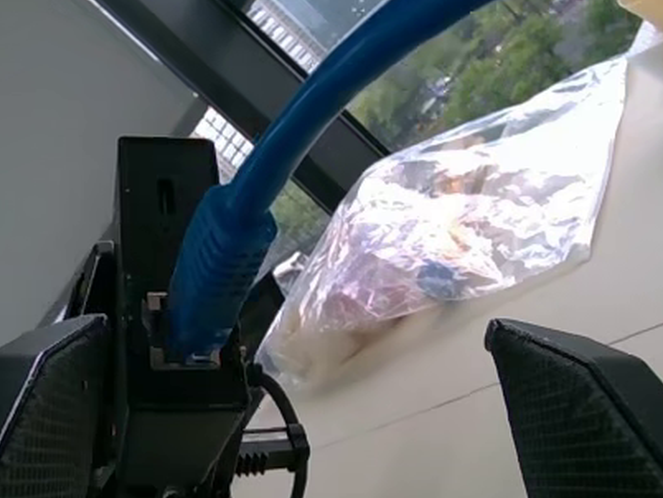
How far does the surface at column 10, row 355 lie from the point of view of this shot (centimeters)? Approximately 7.3 cm.
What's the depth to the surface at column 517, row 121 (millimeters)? That's 594 mm.
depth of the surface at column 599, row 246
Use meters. The surface at column 599, row 246 sits about 0.416 m away.
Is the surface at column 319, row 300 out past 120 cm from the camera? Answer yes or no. No
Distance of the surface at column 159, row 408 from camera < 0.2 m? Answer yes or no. Yes
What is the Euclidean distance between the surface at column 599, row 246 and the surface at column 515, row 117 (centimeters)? ~21.4 cm
